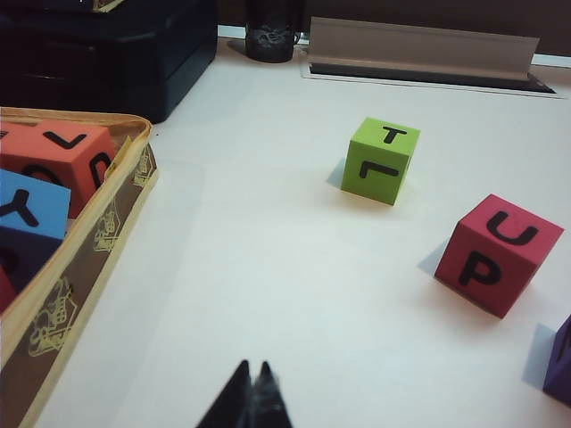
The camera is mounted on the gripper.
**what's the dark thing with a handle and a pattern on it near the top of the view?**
it's a black mug.

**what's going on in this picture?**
a few colorful letter blocks sit on a white table, with a box holding more blocks on the left and a black mug at the back.

**From the camera, how far is the red block located at (x=499, y=254)? No need to be exact. Say it as you would aloud.**
Twenty-five centimetres.

**Work out how far point (x=188, y=316) is from the camera's viewpoint. No need to be exact. Say it as you would aloud.**
Twenty-five centimetres.

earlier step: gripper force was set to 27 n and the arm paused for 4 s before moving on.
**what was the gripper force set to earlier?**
27 n

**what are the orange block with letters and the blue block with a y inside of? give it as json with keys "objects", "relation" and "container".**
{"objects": ["orange block", "blue block"], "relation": "in", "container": "box with a patterned side"}

